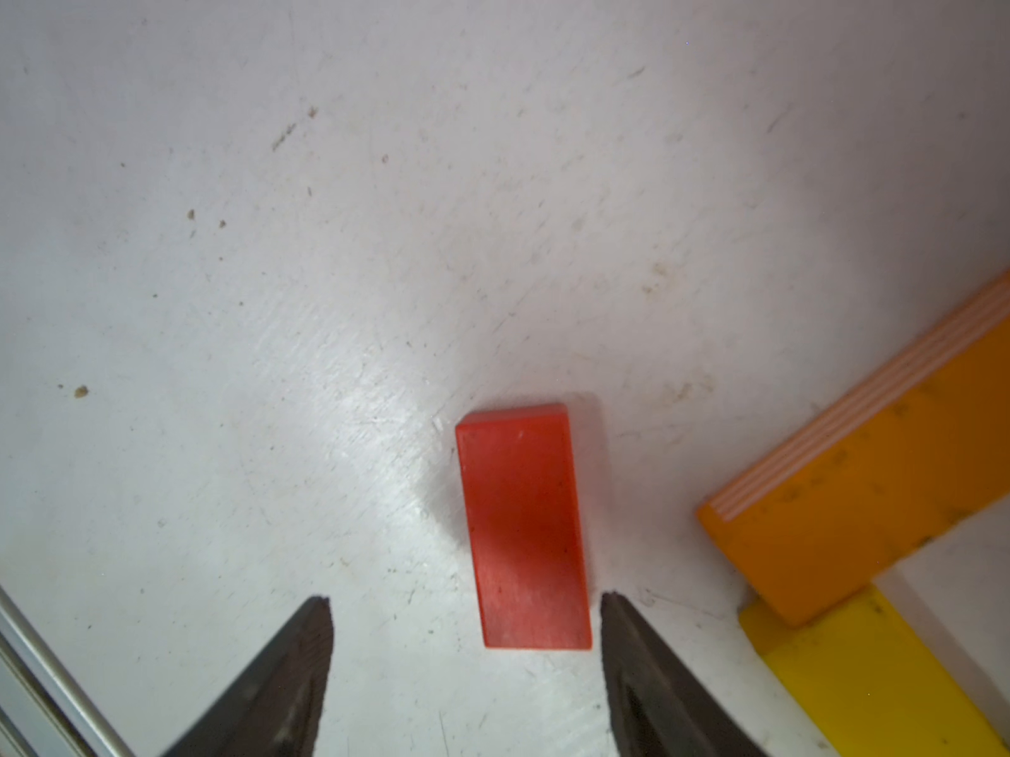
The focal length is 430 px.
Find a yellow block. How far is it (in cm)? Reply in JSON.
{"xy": [868, 681], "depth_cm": 9.9}
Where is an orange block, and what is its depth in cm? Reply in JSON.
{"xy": [907, 445], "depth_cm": 9.2}
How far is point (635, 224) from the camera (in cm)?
11.0
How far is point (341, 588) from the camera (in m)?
0.14
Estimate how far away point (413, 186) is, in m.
0.12
